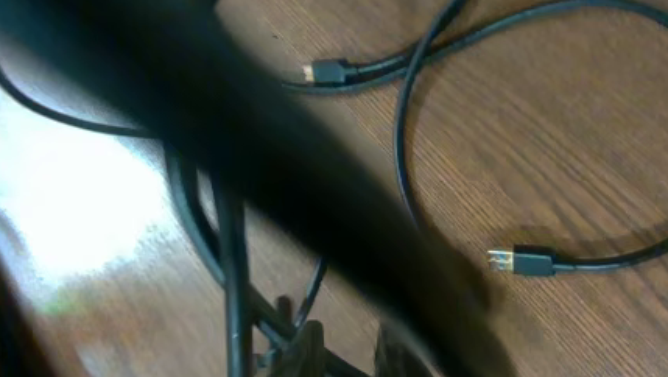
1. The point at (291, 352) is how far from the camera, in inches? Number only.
3
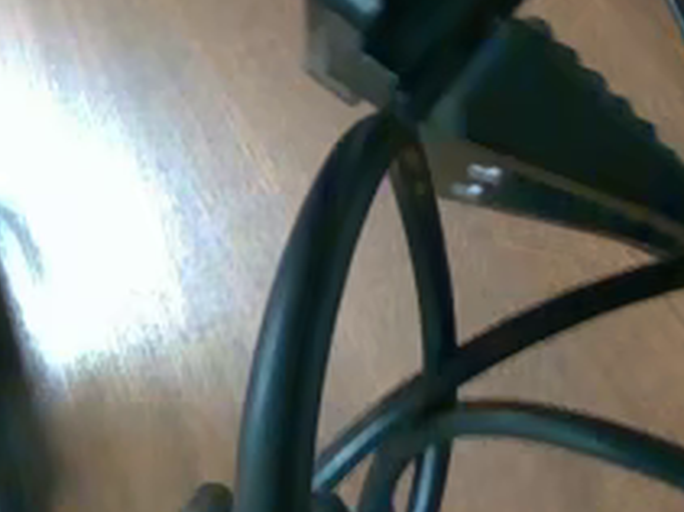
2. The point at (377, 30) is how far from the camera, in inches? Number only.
7
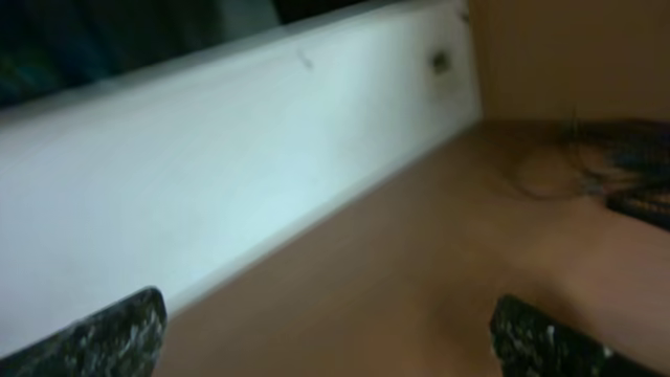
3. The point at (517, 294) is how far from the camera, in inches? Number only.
18
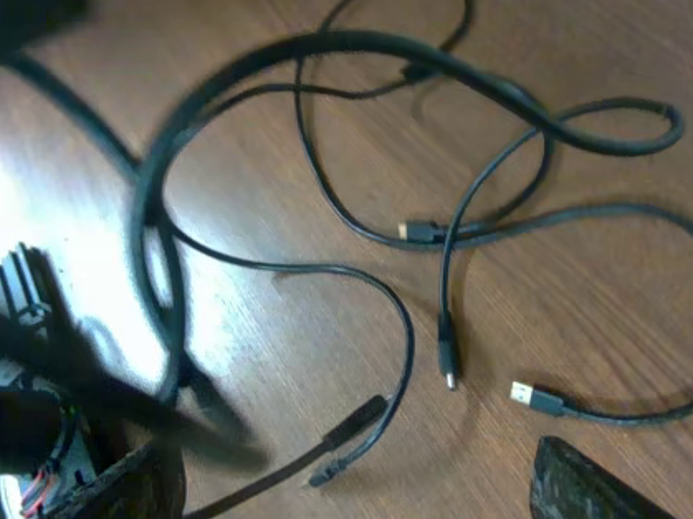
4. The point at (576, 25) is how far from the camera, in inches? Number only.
16
